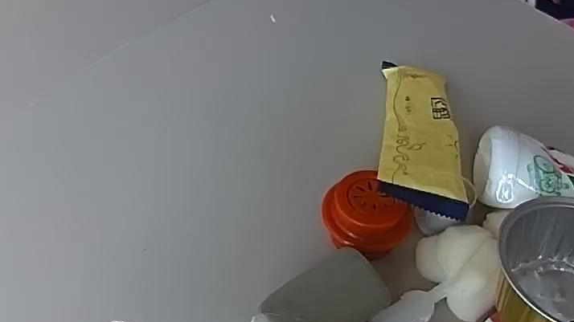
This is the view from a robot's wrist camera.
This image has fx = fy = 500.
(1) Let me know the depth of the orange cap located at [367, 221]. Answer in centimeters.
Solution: Relative to the camera, the orange cap located at [367, 221] sits at a depth of 22.6 cm.
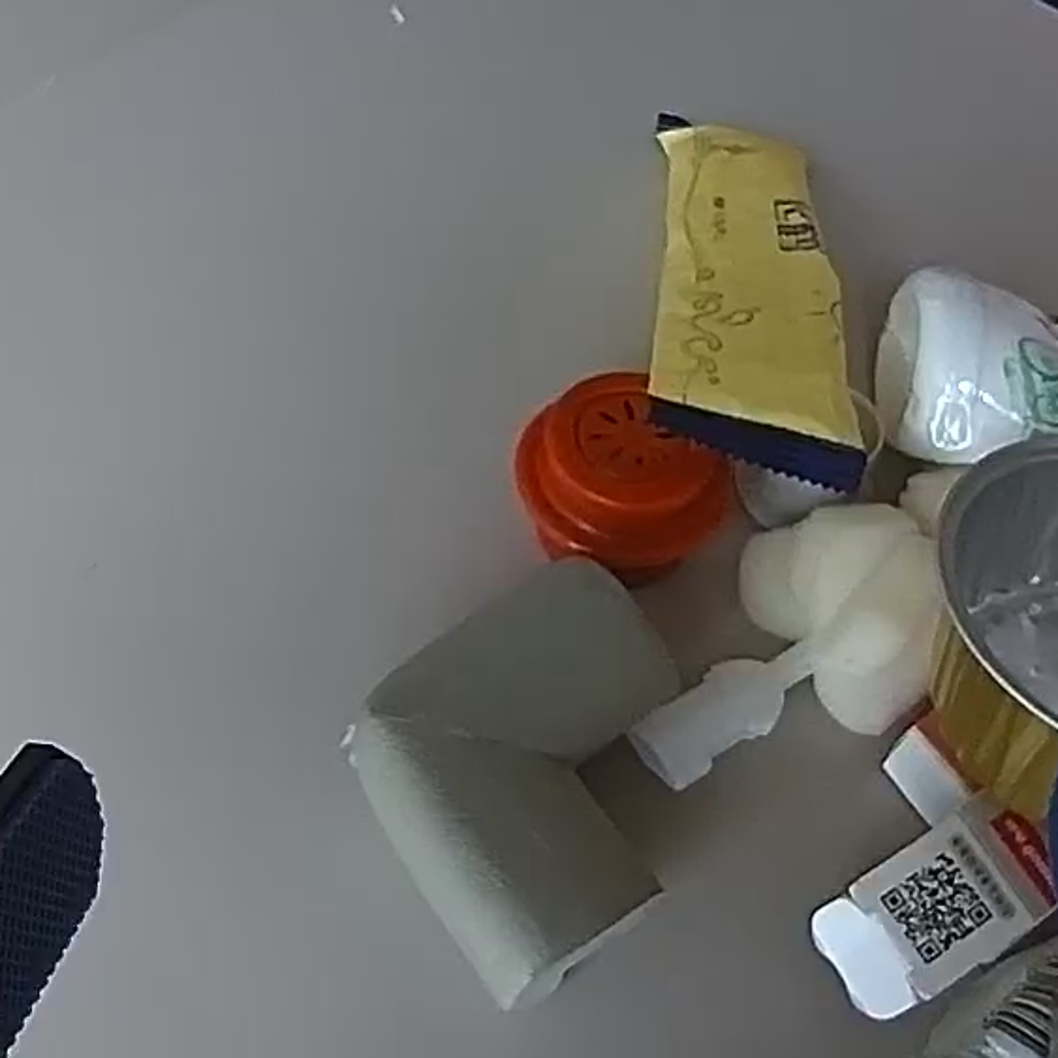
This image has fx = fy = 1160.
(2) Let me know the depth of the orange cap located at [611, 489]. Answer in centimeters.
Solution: Relative to the camera, the orange cap located at [611, 489] sits at a depth of 22.2 cm.
